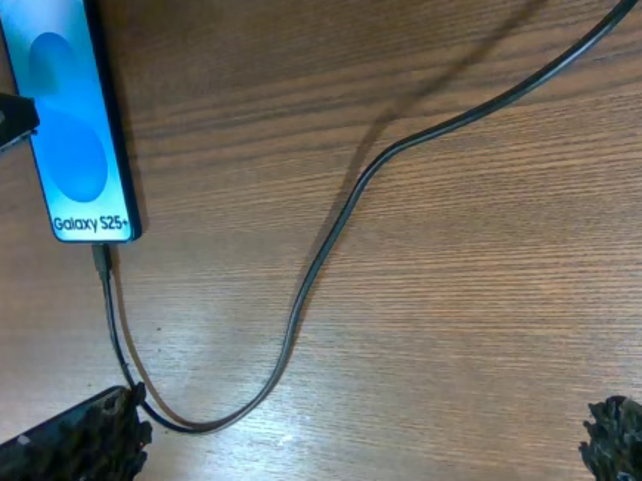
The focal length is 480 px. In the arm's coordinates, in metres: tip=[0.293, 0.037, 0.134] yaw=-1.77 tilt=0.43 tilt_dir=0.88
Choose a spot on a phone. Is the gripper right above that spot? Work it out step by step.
Phone: at (46, 11)
Spot straight below the gripper: (489, 250)
Error right in the picture ≈ -0.270 m
Error up in the picture ≈ 0.125 m
Picture right, in the arm's axes = (cos(yaw), sin(yaw)) = (cos(-1.77), sin(-1.77)) = (-0.198, -0.980)
Picture up, in the arm's axes = (-sin(yaw), cos(yaw)) = (0.980, -0.198)
Move = error right × picture right + error up × picture up = -0.270 × (-0.198, -0.980) + 0.125 × (0.980, -0.198) = (0.176, 0.240) m
Target = tip + move = (0.293, 0.037) + (0.176, 0.240) = (0.469, 0.277) m
Length of the move = √(0.176² + 0.240²) = 0.298 m
Lined up (within 0.02 m)? 0.298 ≥ 0.02, so no
